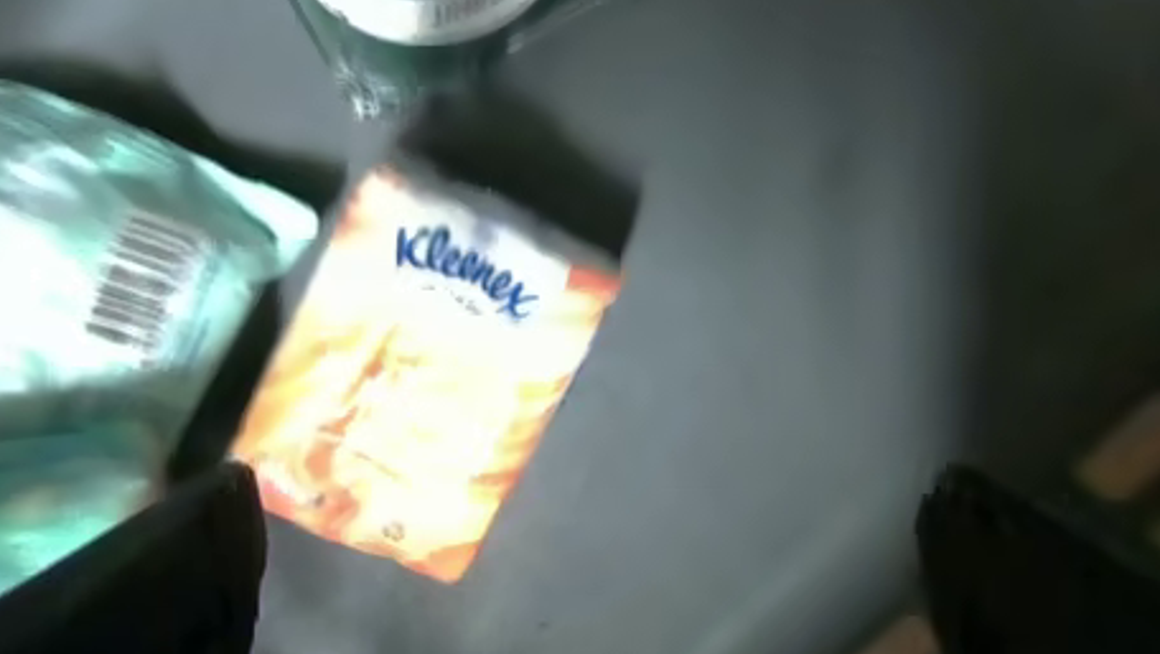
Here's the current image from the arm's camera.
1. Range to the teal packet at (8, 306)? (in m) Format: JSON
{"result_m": 0.147}
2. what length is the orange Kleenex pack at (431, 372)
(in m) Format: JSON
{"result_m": 0.076}
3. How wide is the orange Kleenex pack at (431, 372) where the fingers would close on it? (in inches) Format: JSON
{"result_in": 2.1}
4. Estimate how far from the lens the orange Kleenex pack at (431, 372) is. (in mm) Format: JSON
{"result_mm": 157}
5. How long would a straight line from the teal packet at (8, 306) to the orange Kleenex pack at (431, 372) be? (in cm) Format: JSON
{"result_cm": 7.6}
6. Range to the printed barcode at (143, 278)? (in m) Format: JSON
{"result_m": 0.153}
